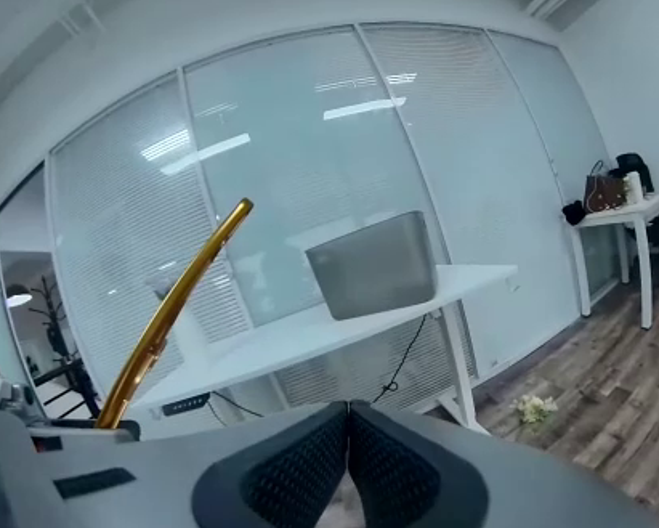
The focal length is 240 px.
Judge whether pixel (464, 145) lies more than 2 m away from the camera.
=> no
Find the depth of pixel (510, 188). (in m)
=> 1.26 m
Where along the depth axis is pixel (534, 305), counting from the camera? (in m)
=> 1.26 m
